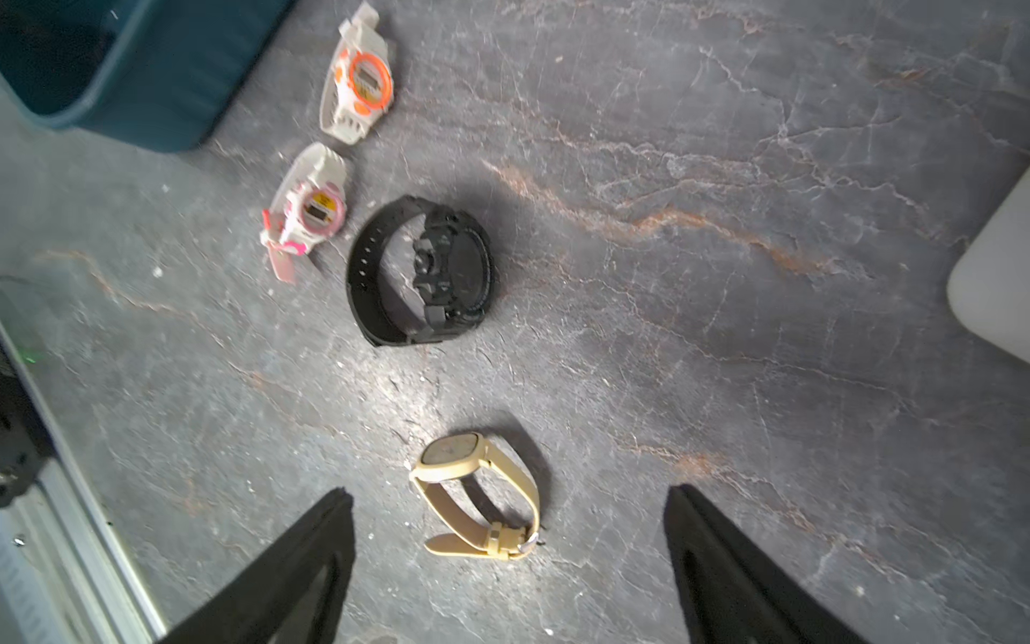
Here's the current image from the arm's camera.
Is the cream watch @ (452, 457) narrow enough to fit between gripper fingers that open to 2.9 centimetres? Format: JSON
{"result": false}

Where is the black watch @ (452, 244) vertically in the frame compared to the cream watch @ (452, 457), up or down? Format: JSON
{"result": "up"}

